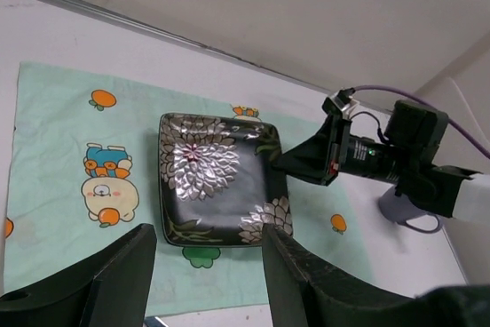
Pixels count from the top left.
the knife left-right relation to gripper = Left.
the cloth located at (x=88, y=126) horizontal side vs hand = Left.
the black flower-print plate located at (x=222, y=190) lateral offset from jaws = Right 1 cm.
tool tip to the cloth along axis = 29 cm.
fingertip approach distance the knife = 5 cm.
